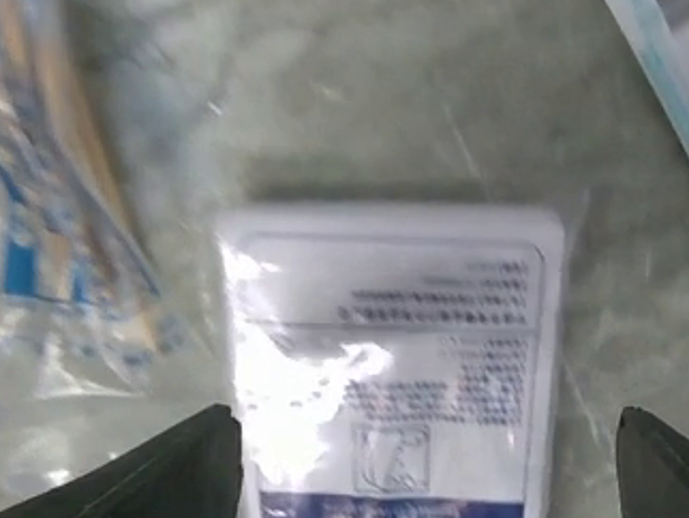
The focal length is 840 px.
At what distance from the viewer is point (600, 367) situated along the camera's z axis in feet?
0.614

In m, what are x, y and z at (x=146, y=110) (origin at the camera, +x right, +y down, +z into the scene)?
(-0.039, -0.030, 0.178)

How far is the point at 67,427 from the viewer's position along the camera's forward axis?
0.216 metres

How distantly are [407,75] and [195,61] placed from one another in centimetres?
4.2

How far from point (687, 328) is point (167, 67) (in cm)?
12.3

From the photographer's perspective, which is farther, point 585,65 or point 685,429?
point 685,429

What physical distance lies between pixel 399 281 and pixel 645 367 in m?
0.065

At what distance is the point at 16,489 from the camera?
0.228 meters

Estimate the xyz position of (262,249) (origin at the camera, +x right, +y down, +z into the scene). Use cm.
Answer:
(-1.5, -0.2, 16.6)

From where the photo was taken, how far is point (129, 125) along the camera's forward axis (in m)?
0.180

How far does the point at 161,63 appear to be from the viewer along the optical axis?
0.570 ft

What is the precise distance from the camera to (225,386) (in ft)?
0.665

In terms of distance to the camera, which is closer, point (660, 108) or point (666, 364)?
point (660, 108)

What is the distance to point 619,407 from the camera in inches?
7.51

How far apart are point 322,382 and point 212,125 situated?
0.057 m

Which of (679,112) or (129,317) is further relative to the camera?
(129,317)

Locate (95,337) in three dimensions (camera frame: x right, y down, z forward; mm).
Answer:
(-56, 18, 199)

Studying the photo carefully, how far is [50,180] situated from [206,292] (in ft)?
0.134

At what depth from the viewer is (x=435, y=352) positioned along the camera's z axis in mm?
168

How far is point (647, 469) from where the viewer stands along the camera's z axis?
11.6 cm

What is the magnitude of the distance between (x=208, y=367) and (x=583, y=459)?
9.3 centimetres
